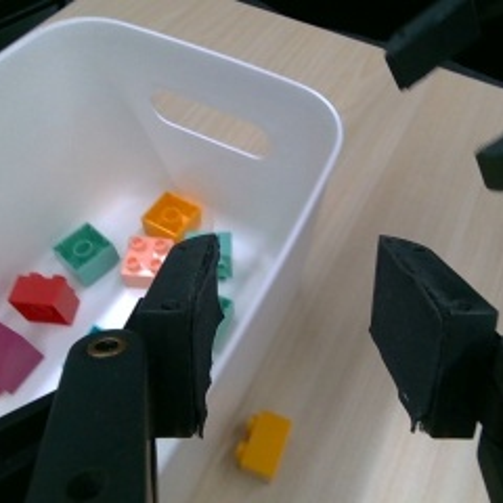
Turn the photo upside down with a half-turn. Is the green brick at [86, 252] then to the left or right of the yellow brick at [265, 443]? right
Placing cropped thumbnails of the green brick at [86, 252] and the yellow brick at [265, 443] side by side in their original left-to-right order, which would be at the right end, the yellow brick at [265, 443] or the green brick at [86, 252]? the yellow brick
